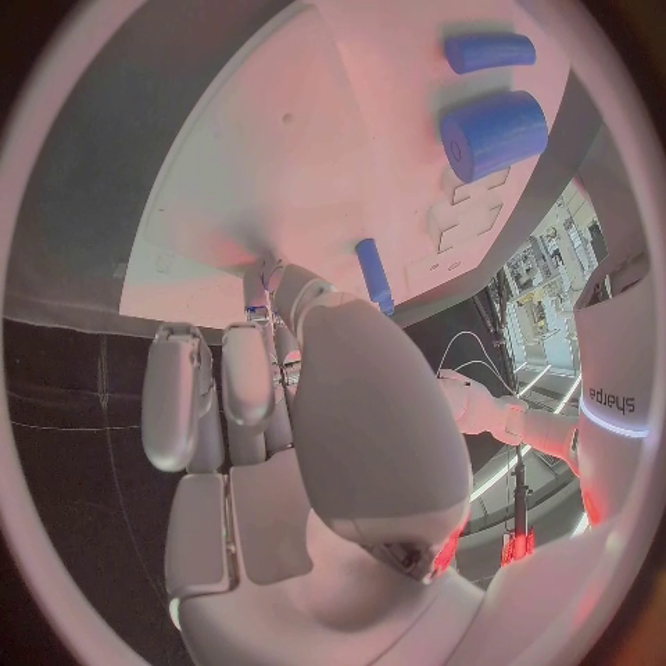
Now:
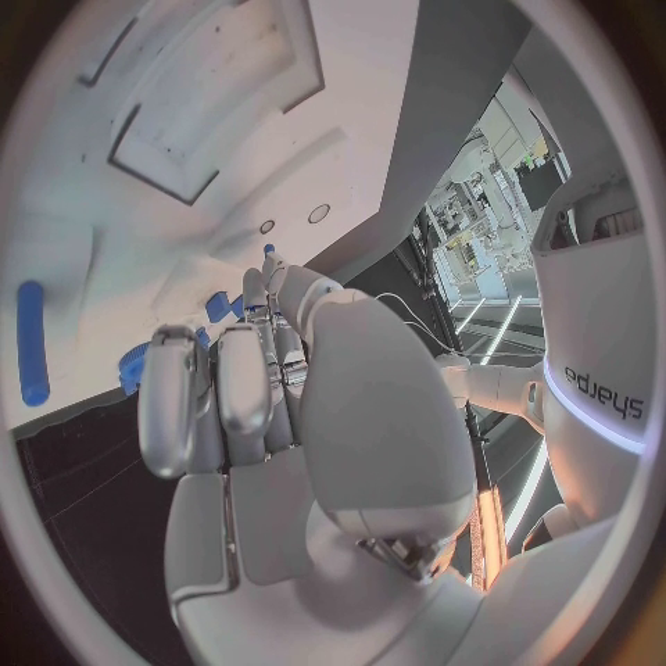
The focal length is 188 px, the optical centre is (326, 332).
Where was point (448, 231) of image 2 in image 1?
[521, 285]
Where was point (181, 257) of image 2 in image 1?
[396, 266]
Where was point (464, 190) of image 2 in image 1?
[539, 244]
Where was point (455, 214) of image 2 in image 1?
[529, 268]
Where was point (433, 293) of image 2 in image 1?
[503, 342]
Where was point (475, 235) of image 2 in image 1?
[547, 293]
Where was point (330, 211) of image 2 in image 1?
[457, 264]
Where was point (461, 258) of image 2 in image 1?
[531, 317]
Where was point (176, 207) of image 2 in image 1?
[416, 245]
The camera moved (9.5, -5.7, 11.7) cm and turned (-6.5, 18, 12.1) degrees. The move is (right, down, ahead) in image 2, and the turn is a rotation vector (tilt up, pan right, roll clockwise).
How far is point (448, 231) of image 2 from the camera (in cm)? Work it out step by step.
Same point in image 1: (521, 285)
Lens distortion: too large to triangulate
Depth ≈ 270.1 cm
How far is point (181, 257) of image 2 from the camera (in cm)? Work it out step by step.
Same point in image 1: (396, 266)
Lens distortion: too large to triangulate
Depth ≈ 9.8 cm
